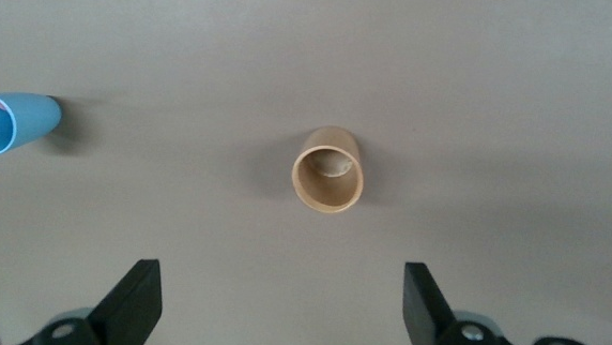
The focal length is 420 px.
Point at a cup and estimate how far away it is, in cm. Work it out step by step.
Position in the image: (29, 116)
Edge pixels: (14, 93), (14, 147)
Span in the image = 147 - 93 = 54 px
Physical span ≈ 7.3 cm
Depth = focal length * physical span / span in the image = 420 * 7.3 / 54 = 56.8 cm
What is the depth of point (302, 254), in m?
0.635
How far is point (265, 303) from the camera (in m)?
0.654
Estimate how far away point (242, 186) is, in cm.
62.2
